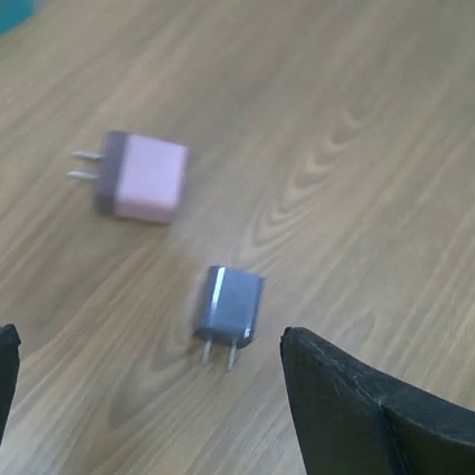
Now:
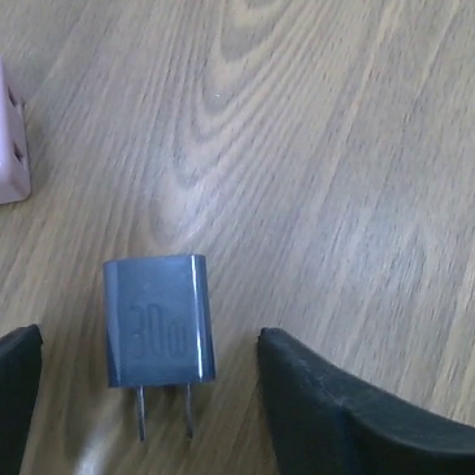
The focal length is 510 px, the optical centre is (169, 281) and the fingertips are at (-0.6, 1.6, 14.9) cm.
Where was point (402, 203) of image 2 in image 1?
[369, 292]
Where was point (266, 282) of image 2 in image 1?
[284, 309]
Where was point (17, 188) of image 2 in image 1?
[172, 216]
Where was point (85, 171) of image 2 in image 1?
[203, 220]
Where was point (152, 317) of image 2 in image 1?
[230, 299]
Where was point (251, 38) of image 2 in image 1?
[311, 180]
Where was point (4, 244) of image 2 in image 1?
[149, 243]
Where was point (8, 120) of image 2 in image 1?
[181, 181]
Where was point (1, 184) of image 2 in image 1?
[167, 212]
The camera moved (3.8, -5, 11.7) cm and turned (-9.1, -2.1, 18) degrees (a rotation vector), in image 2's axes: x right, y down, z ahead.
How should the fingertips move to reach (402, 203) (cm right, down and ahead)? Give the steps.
In image 1: (369, 292)
Lens distortion: small
With the camera's turn undone = (369, 292) rotated by (9.1, 2.1, -18) degrees = (375, 144)
Disparity in y = 144 - 203 = -59 px
Pixels from centre = 144 - 281 = -137 px
Depth = (focal length * move down - pixels from centre * move ahead) / disparity = (510 * (-5) - (-137) * 11.7) / (-59) = (-2550 - (-1602.9)) / (-59) = -947.1 / (-59) = 16.1 cm
Right of the camera = (x - centre x) * depth / focal length = (402 - 169) * 16.1 / 510 = 7.4 cm
Down from the camera = (y - centre y) * depth / focal length = (203 - 281) * 16.1 / 510 = -2.5 cm
From the fingertips = (right, down, depth) - fingertips = (7.4, -2.5, 16.1) - (-0.6, 1.6, 14.9) = (8.0, -4.1, 1.2) cm
Between the fingers? no
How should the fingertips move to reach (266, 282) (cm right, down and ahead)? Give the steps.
In image 1: (284, 309)
Lens distortion: small
With the camera's turn undone = (284, 309) rotated by (9.1, 2.1, -18) degrees = (295, 188)
Disparity in y = 188 - 282 = -94 px
Pixels from centre = 188 - 281 = -93 px
Depth = (focal length * move down - pixels from centre * move ahead) / disparity = (510 * (-5) - (-93) * 11.7) / (-94) = (-2550 - (-1088.1)) / (-94) = -1461.9 / (-94) = 15.6 cm
Right of the camera = (x - centre x) * depth / focal length = (266 - 169) * 15.6 / 510 = 3.0 cm
Down from the camera = (y - centre y) * depth / focal length = (282 - 281) * 15.6 / 510 = 0.0 cm
From the fingertips = (right, down, depth) - fingertips = (3.0, 0.0, 15.6) - (-0.6, 1.6, 14.9) = (3.6, -1.6, 0.7) cm
Between the fingers? no
